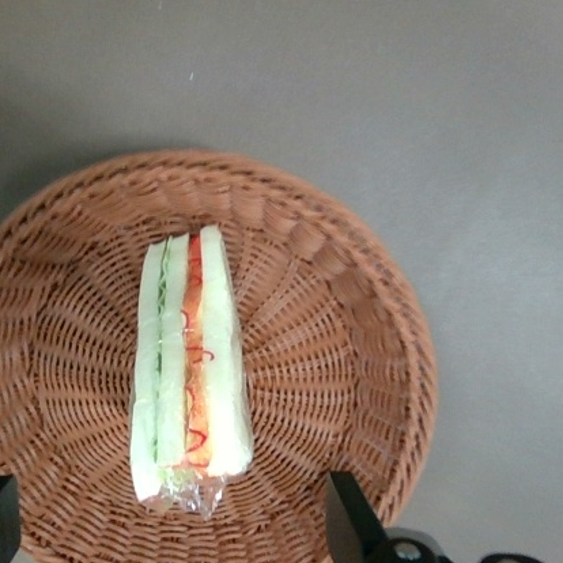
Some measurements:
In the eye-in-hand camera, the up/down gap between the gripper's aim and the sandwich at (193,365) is 0.2 in up.
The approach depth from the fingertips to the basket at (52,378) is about 7.3 in.
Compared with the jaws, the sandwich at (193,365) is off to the left.
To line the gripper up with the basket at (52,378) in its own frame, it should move 4.6 in to the left and 1.2 in down.
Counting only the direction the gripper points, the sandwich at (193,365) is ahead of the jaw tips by 3.9 in.
